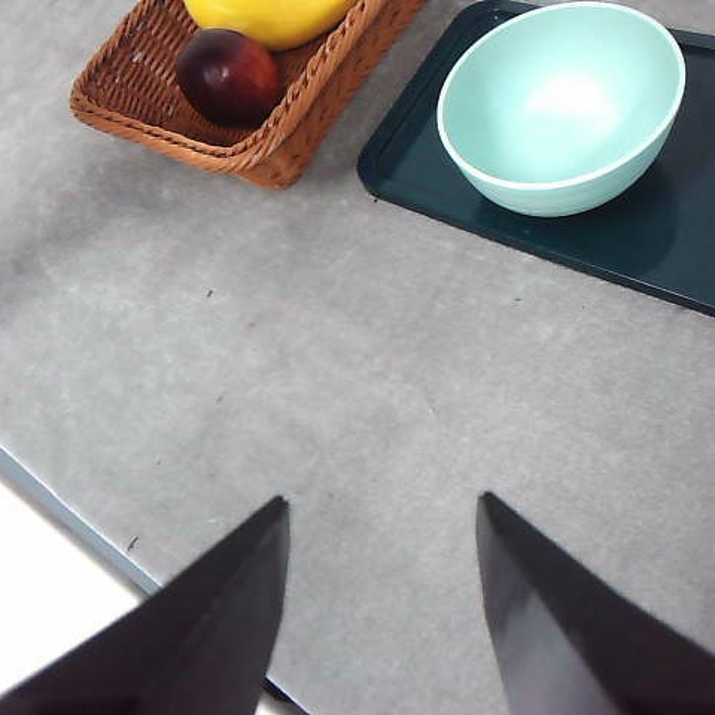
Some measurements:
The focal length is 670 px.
The bowl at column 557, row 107: how do the jaws need to move on all three axes to get there in centimetres? Answer: 10.3 cm right, then 6.5 cm up, then 31.1 cm forward
Do we move right or left to line up with the banana? Answer: left
how far to the red fruit from gripper tips in each direction
In centimetres, please. Answer: 9.7 cm left, then 8.4 cm up, then 36.0 cm forward
